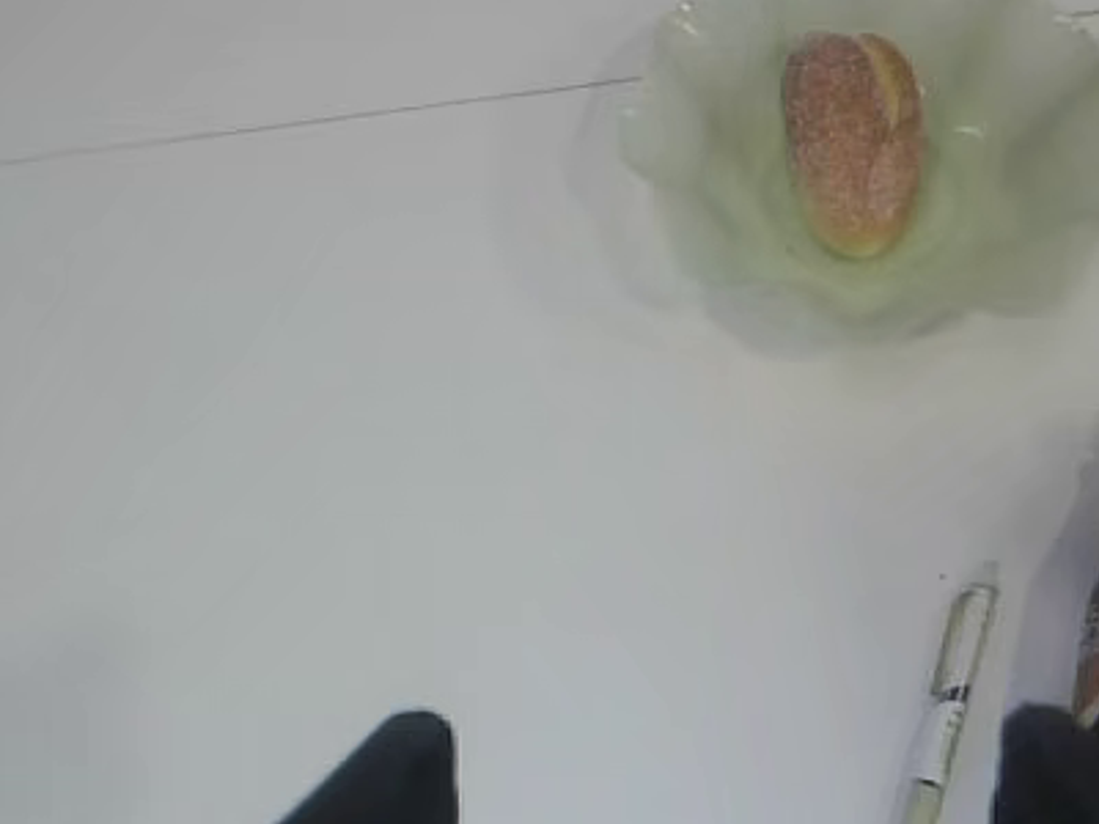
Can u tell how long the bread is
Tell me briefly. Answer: Probably 9.6cm.
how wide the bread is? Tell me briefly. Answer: 5.7cm or so.
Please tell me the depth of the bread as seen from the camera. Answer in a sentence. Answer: Its depth is about 57.7cm.
